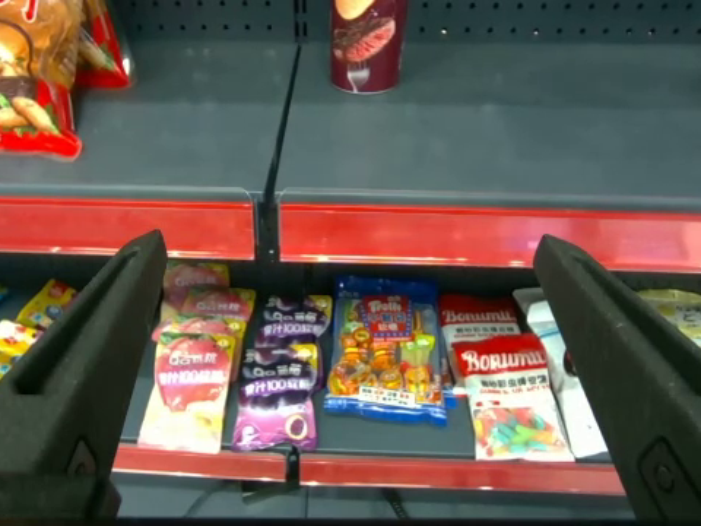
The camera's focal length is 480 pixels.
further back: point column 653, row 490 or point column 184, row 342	point column 184, row 342
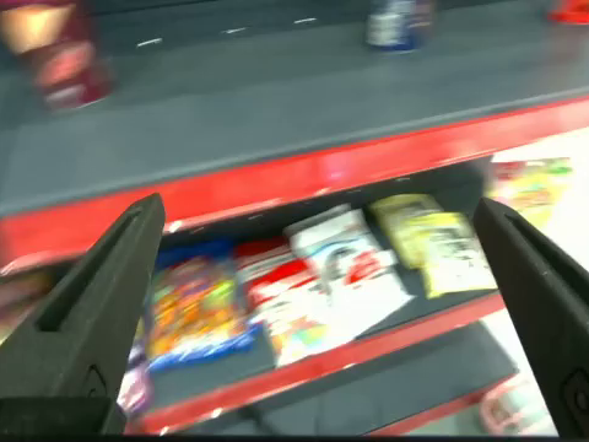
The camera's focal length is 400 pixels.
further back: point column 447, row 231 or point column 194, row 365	point column 447, row 231
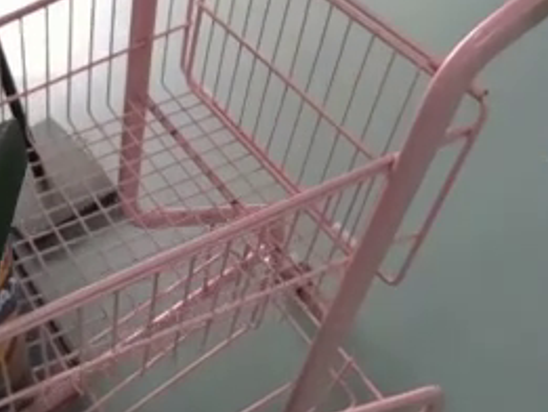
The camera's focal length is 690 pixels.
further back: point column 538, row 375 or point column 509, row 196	point column 509, row 196
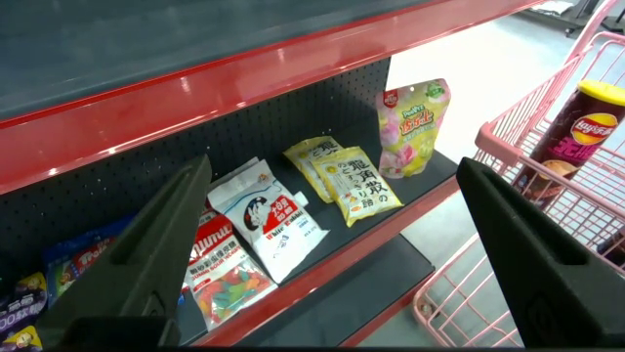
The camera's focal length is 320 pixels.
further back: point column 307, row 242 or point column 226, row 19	point column 307, row 242
